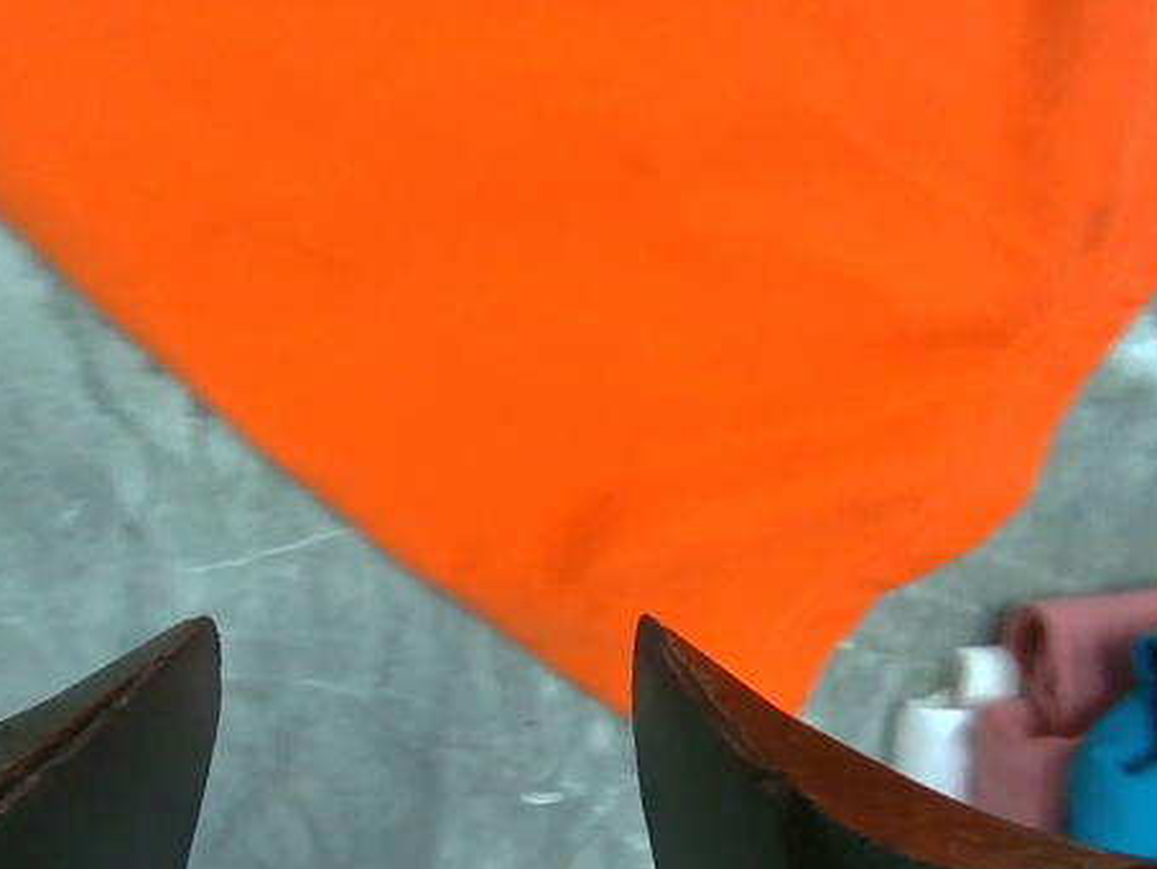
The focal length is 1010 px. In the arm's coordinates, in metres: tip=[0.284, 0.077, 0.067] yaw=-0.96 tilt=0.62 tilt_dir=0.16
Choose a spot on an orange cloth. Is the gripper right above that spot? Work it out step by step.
Orange cloth: at (671, 266)
Where the gripper would land: (345, 524)
Gap right in the picture ≈ 0.069 m
Gap up in the picture ≈ 0.049 m
Picture right, in the arm's axes = (cos(yaw), sin(yaw)) = (cos(-0.96), sin(-0.96)) = (0.574, -0.819)
Picture up, in the arm's axes = (-sin(yaw), cos(yaw)) = (0.819, 0.574)
Move = gap right × picture right + gap up × picture up = 0.069 × (0.574, -0.819) + 0.049 × (0.819, 0.574) = (0.080, -0.028) m
Target = tip + move = (0.284, 0.077) + (0.080, -0.028) = (0.364, 0.049) m
Length of the move = √(0.080² + (-0.028)²) = 0.085 m
Lined up (within 0.02 m)? 0.085 ≥ 0.02, so no
